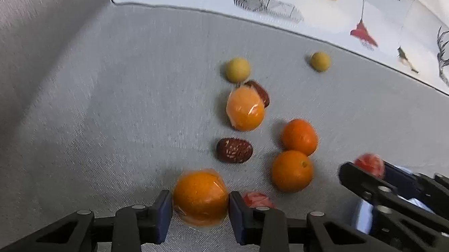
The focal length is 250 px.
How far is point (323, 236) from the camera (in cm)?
7.4
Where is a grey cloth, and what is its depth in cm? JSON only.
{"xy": [75, 100], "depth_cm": 22.0}
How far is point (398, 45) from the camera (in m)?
0.418
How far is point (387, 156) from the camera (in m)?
0.273
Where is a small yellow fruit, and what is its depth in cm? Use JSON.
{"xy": [238, 68], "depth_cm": 25.3}
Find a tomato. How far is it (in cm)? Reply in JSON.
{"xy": [371, 163], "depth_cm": 16.5}
